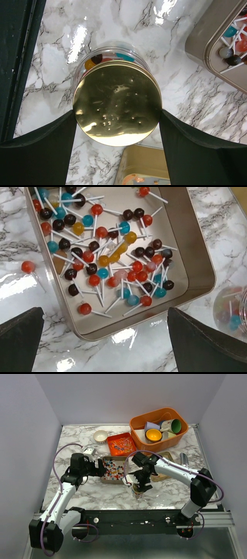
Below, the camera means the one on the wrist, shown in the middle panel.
Compared with the jaws, the square gold tin at (194, 253) is off to the right.
The distance separating the candies at (104, 258) from the fingertips is 14.6 cm.
Along the gripper's pointing direction, the square gold tin at (194, 253) lies ahead of the fingertips by 14.3 cm.
